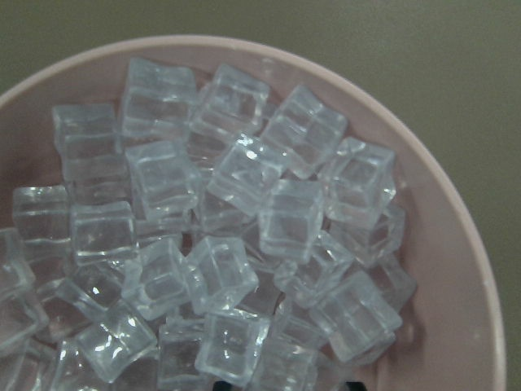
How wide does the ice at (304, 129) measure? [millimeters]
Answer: 27 mm
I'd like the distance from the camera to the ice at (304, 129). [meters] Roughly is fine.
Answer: 0.15 m
